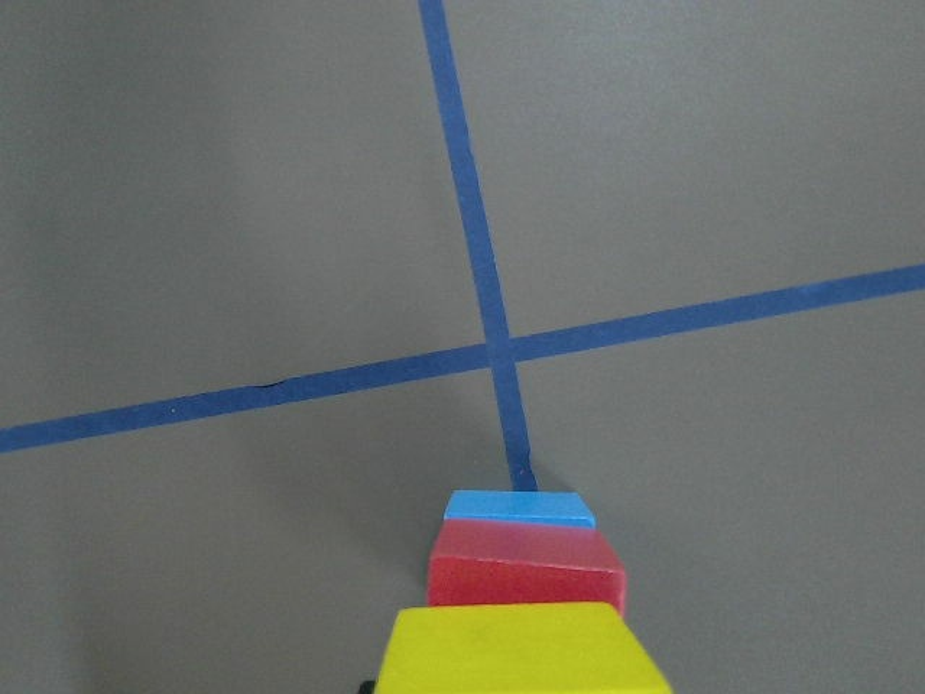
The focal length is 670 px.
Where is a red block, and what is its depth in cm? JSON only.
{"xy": [486, 563], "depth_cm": 18.5}
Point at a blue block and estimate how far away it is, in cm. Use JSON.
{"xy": [518, 506], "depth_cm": 23.7}
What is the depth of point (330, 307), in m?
0.275
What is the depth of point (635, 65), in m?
0.272
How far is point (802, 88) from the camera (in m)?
0.269
